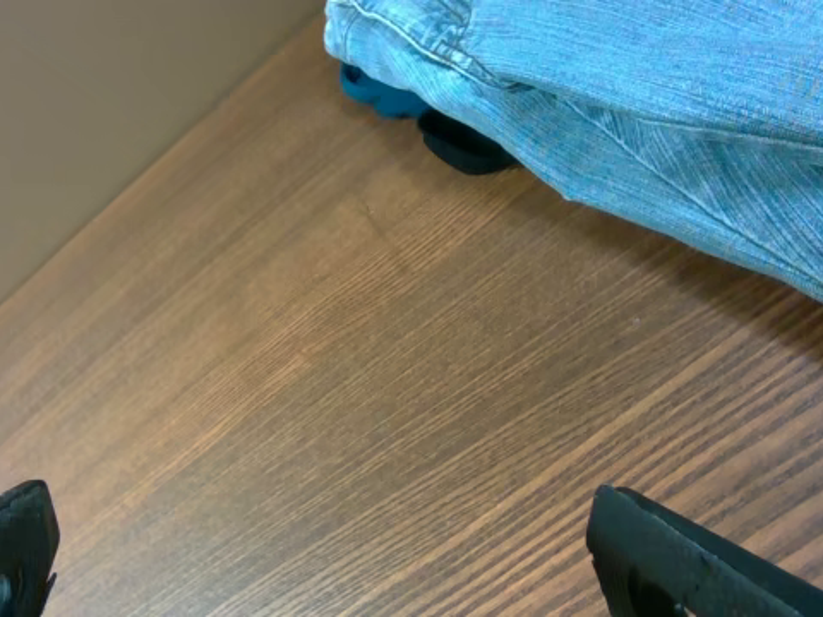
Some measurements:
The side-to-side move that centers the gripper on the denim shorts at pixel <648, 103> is 10.6 centimeters right.
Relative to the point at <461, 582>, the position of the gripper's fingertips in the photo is higher.
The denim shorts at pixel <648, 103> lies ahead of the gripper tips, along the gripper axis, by 12.7 centimeters.
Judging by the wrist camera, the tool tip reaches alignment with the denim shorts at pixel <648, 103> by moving up.
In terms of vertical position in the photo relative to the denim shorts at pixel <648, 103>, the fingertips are further down.
